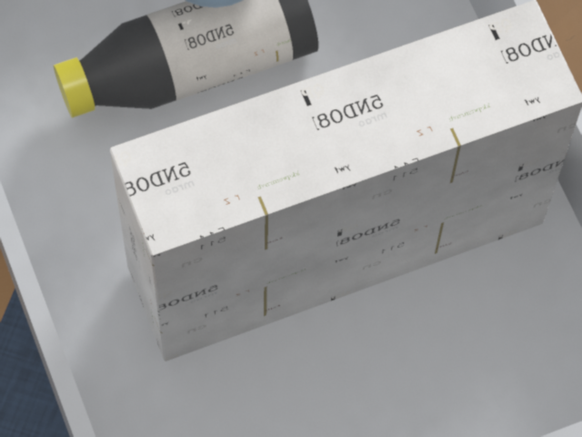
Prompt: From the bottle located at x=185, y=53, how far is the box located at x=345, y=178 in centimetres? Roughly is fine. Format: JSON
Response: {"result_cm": 19}

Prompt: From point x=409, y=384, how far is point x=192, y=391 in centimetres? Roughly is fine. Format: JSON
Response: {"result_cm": 11}

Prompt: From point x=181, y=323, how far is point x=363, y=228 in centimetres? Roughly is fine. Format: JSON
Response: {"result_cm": 10}

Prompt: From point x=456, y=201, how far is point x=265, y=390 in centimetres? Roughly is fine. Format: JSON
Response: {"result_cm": 14}

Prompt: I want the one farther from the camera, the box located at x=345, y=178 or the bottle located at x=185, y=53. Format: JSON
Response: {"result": "bottle"}

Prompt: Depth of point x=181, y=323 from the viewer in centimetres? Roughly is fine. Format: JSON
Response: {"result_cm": 108}

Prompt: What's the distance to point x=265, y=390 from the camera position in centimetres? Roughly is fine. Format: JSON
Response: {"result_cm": 112}

